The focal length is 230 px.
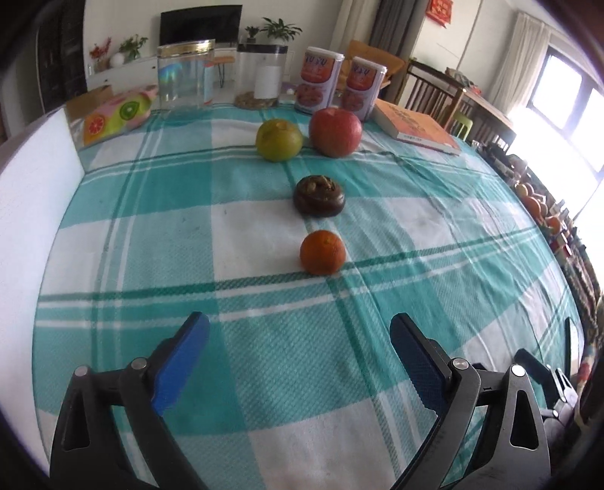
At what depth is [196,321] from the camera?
99 mm

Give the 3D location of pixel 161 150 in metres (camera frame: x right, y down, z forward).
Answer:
(-0.168, -0.120, 0.230)

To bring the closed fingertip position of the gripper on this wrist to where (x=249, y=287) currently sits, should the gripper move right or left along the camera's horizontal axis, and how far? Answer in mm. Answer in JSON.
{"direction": "left", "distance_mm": 33}

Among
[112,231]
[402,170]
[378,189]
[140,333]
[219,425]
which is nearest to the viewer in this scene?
[219,425]

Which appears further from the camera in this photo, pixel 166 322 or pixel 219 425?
pixel 166 322

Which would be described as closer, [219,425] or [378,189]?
[219,425]

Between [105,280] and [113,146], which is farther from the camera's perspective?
[113,146]

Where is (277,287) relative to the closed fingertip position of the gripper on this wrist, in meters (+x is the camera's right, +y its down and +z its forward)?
(-0.014, -0.009, 0.028)

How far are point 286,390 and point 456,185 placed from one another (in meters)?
0.381

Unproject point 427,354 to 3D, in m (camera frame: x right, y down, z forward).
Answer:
(0.050, 0.041, 0.074)

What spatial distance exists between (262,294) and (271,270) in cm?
2.0

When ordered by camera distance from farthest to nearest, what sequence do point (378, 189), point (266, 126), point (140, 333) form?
point (378, 189), point (266, 126), point (140, 333)

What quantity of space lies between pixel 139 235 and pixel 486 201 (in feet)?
1.656

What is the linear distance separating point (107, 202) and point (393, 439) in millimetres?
313

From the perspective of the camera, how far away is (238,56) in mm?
266

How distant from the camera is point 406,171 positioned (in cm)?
29.3

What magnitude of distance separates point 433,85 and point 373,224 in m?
2.109

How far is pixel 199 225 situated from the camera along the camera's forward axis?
0.176 meters

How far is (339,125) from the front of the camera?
0.234 meters

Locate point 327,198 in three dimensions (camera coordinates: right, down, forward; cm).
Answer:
(2.3, -4.2, 18.7)

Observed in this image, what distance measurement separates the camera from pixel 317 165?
0.254 m

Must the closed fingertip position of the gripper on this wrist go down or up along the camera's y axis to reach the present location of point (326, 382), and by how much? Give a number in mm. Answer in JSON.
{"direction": "down", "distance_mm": 47}

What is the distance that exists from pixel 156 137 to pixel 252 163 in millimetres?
156

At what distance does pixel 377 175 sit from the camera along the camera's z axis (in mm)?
268

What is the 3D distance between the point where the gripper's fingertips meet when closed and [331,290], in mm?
40

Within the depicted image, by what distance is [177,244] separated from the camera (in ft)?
0.532

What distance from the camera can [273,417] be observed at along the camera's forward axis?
107mm
